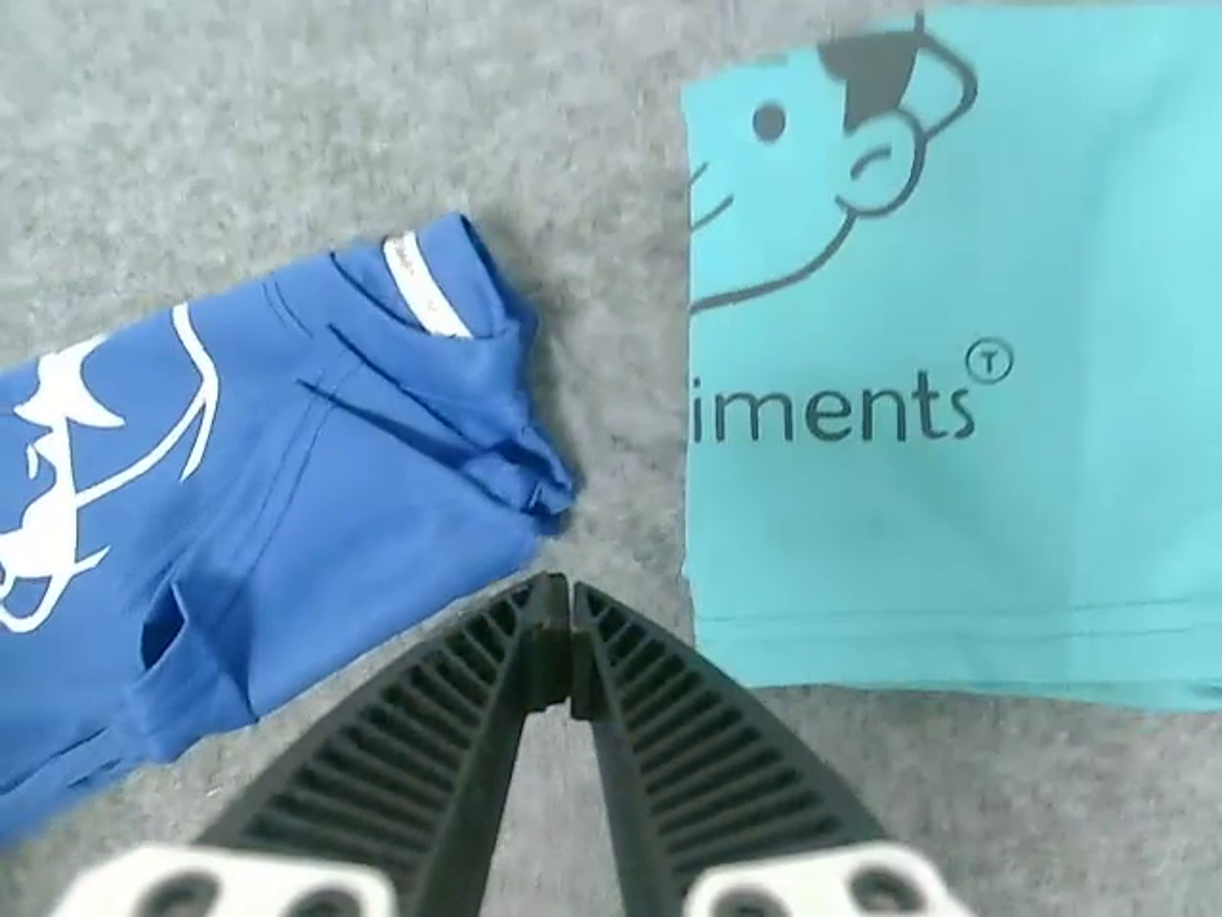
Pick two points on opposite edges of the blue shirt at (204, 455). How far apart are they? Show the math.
Actual size ≈ 13.0 cm
Endpoints: (139, 321), (315, 681)
Size in the image = √((315 − 139)² + (681 − 321)²) = 401 px
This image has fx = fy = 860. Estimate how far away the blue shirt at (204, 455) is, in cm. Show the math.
Depth = focal length × actual size ÷ size in the image = 860 × 13.0 ÷ 401 = 27.9 cm
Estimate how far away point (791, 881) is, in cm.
7.4
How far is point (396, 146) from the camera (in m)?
0.301
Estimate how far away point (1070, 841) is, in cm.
25.0
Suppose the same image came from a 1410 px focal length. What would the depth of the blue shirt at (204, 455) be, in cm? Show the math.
Depth = focal length × actual size ÷ size in the image = 1410 × 13.0 ÷ 401 = 45.7 cm
